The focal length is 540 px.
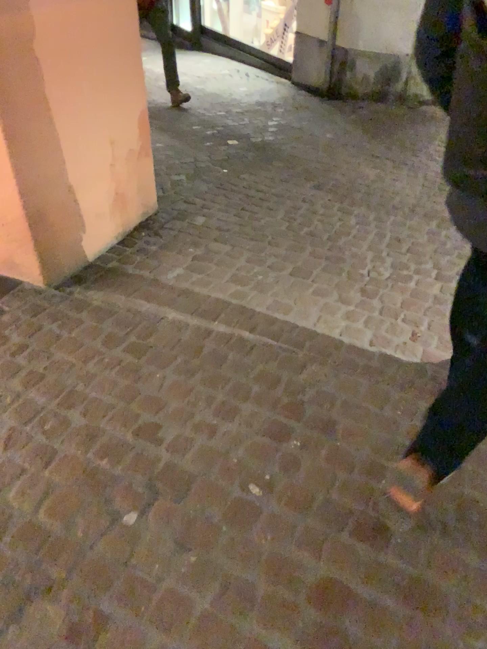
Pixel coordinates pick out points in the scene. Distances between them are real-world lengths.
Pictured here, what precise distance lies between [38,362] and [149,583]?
922mm

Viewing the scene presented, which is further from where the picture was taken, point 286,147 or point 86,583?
point 286,147

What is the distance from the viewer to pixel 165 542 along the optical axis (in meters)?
1.38

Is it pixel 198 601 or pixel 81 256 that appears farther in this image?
pixel 81 256

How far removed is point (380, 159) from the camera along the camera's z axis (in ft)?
12.7

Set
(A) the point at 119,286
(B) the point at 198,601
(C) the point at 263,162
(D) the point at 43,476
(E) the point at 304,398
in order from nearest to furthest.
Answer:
(B) the point at 198,601
(D) the point at 43,476
(E) the point at 304,398
(A) the point at 119,286
(C) the point at 263,162

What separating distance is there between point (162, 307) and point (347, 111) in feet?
11.4

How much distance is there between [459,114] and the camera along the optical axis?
0.98 m

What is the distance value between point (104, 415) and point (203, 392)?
33 cm

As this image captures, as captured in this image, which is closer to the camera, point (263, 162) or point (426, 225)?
point (426, 225)

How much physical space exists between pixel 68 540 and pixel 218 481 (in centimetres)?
42

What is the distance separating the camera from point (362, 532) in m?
1.41

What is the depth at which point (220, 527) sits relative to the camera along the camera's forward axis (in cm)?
142

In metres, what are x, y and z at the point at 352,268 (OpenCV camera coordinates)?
(0.54, -0.24, 2.61)

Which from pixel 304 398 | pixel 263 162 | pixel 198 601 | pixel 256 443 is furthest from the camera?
pixel 263 162

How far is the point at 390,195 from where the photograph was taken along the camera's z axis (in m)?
3.36

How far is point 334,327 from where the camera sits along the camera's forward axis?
2203 millimetres

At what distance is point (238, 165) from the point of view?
12.1 feet

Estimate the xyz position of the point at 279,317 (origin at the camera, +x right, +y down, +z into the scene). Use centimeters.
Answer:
(15, 0, 223)

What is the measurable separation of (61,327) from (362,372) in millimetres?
1166

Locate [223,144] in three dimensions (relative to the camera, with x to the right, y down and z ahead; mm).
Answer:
(-146, -1311, 4055)

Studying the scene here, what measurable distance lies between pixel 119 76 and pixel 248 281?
3.58 ft

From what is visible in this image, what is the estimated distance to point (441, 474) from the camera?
4.24 feet
